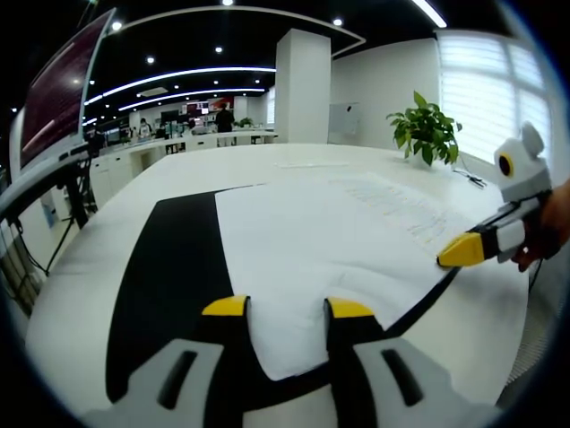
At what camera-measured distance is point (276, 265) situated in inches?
6.11

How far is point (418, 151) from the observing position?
66.1cm

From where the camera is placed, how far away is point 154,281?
128 millimetres

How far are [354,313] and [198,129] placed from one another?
4.065 metres

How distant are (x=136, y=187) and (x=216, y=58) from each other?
496.5cm

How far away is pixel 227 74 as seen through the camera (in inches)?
180.35

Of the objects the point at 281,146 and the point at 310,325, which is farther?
the point at 281,146

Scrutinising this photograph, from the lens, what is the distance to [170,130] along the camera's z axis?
14.072 ft

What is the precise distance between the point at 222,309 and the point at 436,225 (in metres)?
0.267

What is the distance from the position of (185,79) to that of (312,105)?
4637 millimetres

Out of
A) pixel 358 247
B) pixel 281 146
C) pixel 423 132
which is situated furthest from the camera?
pixel 281 146

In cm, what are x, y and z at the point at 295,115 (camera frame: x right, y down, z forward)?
(15.1, -147.4, 254.8)

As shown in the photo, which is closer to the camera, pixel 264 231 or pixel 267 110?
pixel 264 231

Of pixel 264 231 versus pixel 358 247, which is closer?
pixel 358 247

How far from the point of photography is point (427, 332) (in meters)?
0.085

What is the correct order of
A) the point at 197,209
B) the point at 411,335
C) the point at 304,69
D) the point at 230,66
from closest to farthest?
the point at 411,335 < the point at 197,209 < the point at 304,69 < the point at 230,66

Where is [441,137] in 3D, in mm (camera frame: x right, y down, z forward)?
(641, -312, 525)

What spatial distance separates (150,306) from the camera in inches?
4.11

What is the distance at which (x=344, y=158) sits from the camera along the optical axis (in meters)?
0.675

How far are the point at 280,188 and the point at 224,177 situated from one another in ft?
0.514

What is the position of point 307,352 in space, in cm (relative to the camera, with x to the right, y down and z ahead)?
(1.3, 7.9, 8.6)

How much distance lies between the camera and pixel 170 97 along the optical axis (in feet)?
15.617

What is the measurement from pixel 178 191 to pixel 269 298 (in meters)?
0.298
